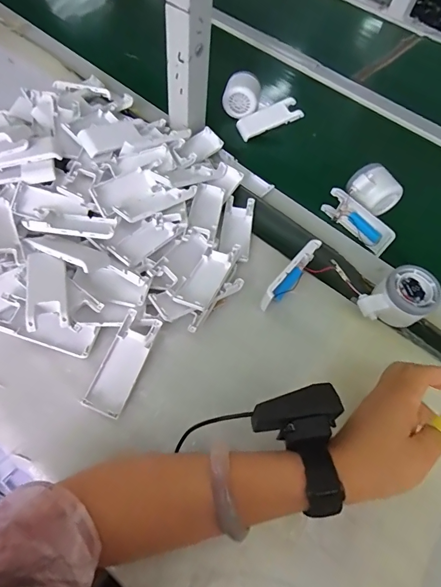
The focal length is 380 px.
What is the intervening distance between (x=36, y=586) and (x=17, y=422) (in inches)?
6.53

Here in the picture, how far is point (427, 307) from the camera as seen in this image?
416 mm

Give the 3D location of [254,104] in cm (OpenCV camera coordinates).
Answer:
(5.6, -31.4, 61.2)

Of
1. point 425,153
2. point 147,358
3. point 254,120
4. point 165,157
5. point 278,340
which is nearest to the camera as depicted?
point 147,358

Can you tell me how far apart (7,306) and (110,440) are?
180 millimetres

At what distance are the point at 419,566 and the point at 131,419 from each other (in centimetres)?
28.1

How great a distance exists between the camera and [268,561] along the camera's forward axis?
1.136 feet

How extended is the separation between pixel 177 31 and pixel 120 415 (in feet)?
1.47

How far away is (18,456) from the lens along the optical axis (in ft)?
1.14

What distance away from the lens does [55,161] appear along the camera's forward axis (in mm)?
461

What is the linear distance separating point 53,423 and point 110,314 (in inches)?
4.75

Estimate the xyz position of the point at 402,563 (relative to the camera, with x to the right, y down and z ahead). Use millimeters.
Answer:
(155, 230, 337)

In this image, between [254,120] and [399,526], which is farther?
[254,120]

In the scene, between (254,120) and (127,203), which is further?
(254,120)

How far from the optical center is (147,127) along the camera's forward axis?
534 mm

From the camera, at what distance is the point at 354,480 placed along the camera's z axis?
28.3 centimetres

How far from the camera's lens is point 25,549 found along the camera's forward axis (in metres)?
0.23

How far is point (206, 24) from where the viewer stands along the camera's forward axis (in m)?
0.44

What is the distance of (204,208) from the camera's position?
47.6cm

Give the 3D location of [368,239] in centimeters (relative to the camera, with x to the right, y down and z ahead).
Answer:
(19.9, -7.3, 50.9)

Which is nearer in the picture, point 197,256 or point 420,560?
point 420,560

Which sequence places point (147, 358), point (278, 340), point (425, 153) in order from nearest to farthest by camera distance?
point (147, 358) → point (278, 340) → point (425, 153)

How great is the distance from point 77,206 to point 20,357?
0.19m
